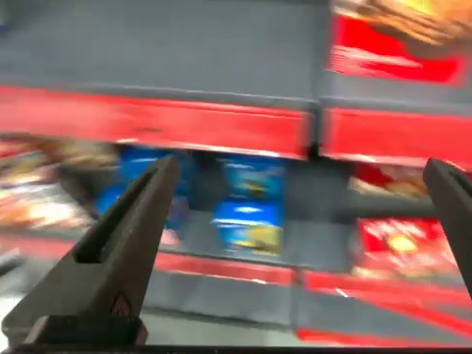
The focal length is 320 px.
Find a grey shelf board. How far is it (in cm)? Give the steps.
Pixel: (216, 50)
Edges: (4, 31), (315, 55)
Span in the image = √((315 − 4)² + (55 − 31)²) = 312 px
Physical span ≈ 29.5 cm
Distance = focal length × physical span / span in the image = 320 × 29.5 / 312 = 30.3 cm
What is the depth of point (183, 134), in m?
0.271
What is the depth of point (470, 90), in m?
0.261
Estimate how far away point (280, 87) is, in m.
0.264
